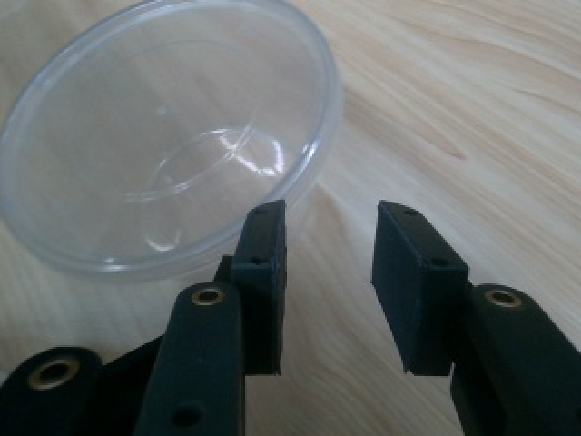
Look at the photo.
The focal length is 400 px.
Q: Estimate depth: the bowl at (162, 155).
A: Roughly 17.3cm
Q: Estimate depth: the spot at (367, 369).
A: Roughly 14.3cm
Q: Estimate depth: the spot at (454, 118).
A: Roughly 18.5cm
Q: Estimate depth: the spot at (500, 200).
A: Roughly 16.3cm
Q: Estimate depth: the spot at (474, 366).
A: Roughly 6.6cm
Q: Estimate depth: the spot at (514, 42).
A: Roughly 19.9cm
